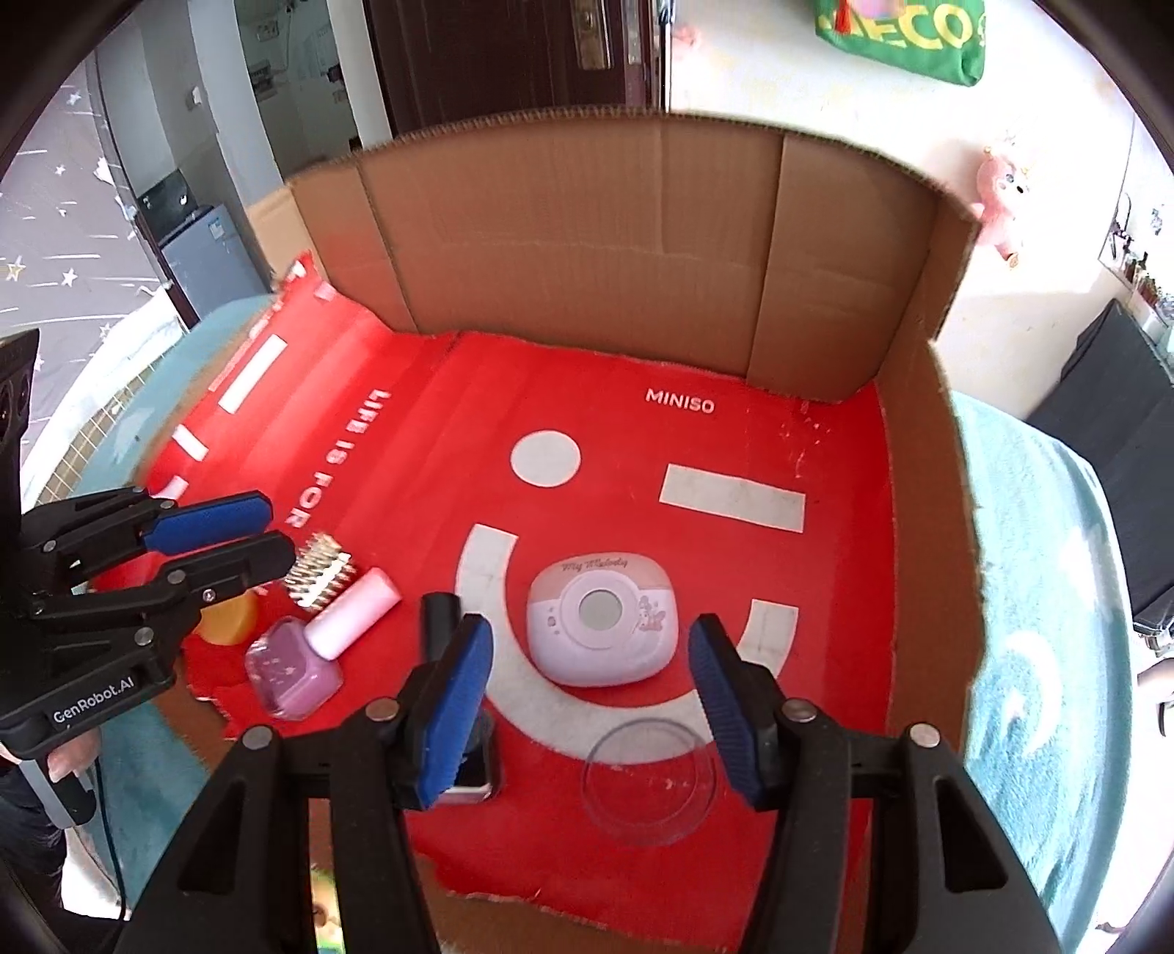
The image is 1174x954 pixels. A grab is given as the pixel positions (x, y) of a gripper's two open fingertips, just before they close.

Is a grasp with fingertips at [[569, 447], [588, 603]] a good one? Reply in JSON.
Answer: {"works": false, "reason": "finger_hits_object"}

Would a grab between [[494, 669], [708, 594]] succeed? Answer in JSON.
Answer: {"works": true}

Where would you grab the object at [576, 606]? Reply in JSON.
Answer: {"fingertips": [[504, 628], [701, 623]]}

